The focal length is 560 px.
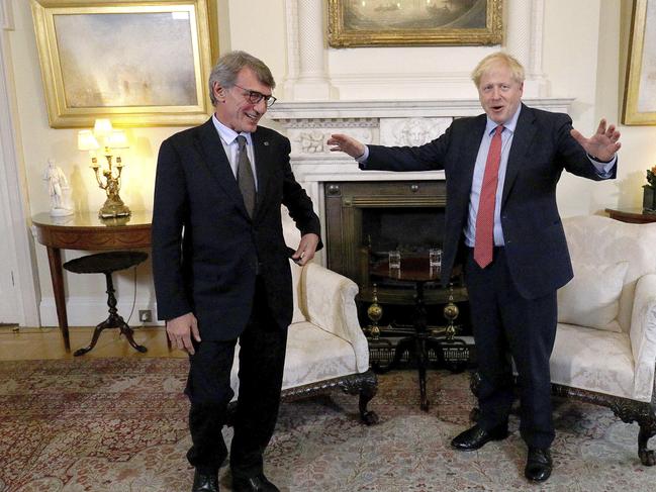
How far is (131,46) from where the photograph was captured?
374 centimetres

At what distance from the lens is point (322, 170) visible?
141 inches

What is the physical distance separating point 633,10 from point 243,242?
3.15 meters

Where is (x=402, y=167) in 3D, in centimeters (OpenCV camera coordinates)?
(31, -32, 231)

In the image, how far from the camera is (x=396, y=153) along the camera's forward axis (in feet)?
7.56

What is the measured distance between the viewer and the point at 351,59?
11.6 feet

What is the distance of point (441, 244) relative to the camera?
153 inches

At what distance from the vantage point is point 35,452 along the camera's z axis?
2.49m

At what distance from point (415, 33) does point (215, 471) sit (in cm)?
271

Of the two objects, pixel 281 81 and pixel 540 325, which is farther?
pixel 281 81

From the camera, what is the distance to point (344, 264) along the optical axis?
3.72 metres

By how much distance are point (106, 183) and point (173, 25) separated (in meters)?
1.15

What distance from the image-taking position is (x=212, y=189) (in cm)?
174

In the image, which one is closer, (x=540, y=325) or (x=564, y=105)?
(x=540, y=325)

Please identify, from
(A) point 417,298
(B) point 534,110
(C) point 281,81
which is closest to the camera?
(B) point 534,110

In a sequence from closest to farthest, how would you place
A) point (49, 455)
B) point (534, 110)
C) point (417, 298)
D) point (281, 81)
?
point (534, 110) → point (49, 455) → point (417, 298) → point (281, 81)

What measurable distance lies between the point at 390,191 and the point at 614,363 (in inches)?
69.9

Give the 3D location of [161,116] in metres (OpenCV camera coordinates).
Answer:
(-1.13, -0.88, 3.83)

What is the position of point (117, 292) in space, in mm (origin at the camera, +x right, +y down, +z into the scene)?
(-1538, 340, 4121)

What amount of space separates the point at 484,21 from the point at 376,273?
171 centimetres

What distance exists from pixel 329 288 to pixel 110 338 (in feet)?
6.60

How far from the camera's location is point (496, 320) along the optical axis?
2266mm
